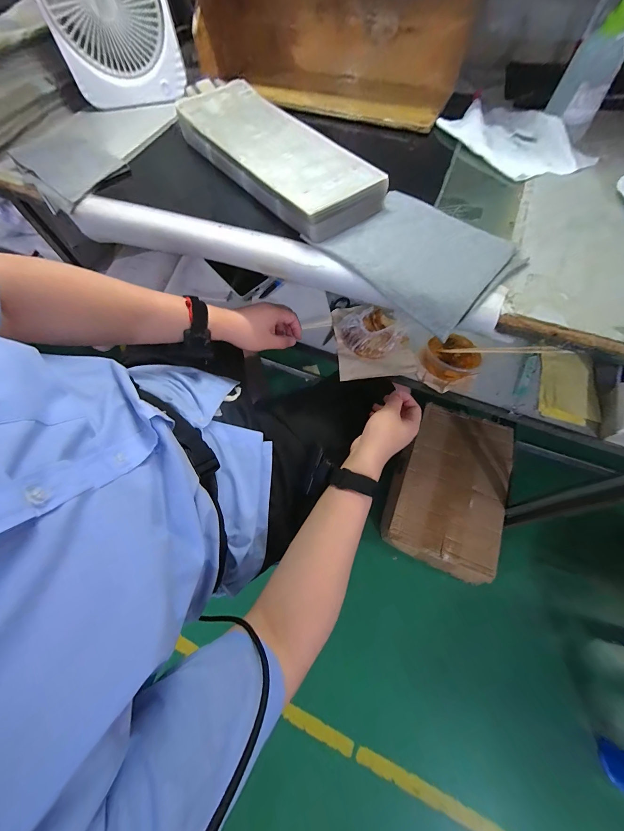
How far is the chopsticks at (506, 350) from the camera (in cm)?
44.7
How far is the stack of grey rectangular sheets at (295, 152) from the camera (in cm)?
43.4
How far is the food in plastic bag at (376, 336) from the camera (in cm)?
52.6
